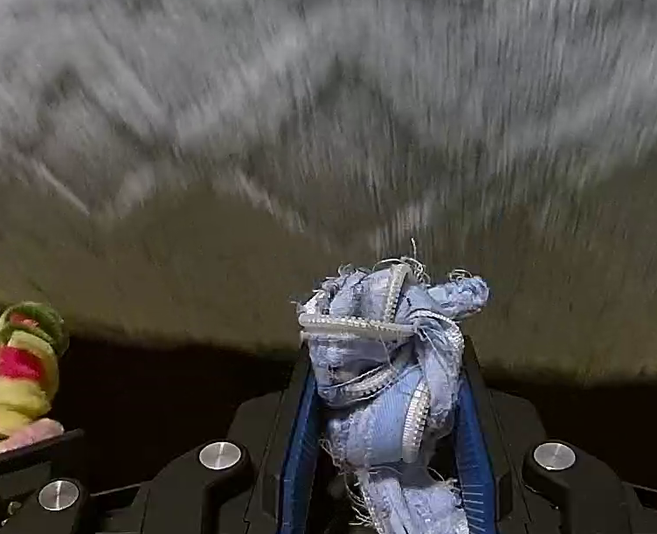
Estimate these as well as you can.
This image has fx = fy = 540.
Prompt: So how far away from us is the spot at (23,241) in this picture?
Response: I'd say 22.6 cm.

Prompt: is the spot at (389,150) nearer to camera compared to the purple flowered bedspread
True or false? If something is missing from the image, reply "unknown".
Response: unknown

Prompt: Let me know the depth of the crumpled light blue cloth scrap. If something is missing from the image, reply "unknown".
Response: Roughly 10.1 cm from the viewpoint.

